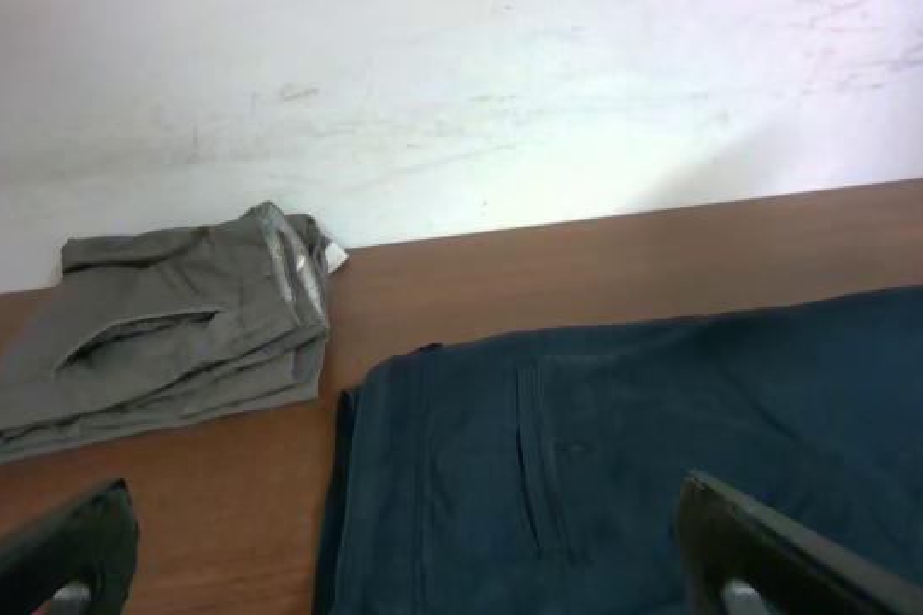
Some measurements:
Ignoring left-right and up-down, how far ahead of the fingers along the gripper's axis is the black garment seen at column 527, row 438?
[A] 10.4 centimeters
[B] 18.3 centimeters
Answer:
B
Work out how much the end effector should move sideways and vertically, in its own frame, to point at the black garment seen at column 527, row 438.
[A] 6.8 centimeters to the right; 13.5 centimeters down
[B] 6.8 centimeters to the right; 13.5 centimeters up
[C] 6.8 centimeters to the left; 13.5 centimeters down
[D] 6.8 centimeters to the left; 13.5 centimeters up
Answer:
A
